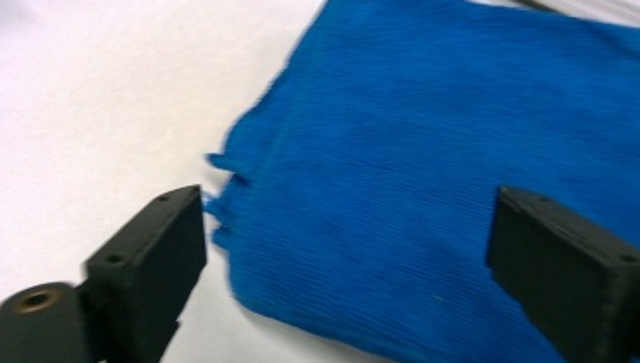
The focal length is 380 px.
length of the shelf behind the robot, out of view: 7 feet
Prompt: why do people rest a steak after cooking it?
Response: resting lets the juices settle so less runs out when you cut it.

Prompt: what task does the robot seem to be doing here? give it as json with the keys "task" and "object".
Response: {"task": "handling or picking up fabric", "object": "cloth"}

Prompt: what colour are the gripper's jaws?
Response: they're black.

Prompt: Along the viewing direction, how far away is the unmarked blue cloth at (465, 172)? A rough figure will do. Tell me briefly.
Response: The camera is 142 millimeters from the unmarked blue cloth at (465, 172).

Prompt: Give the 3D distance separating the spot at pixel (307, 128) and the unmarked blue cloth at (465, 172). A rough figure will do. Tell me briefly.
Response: Close to 64 millimeters.

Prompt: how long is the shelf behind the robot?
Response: 7 feet

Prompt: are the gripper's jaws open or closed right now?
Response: the gripper is open, with a wide gap between its jaws.

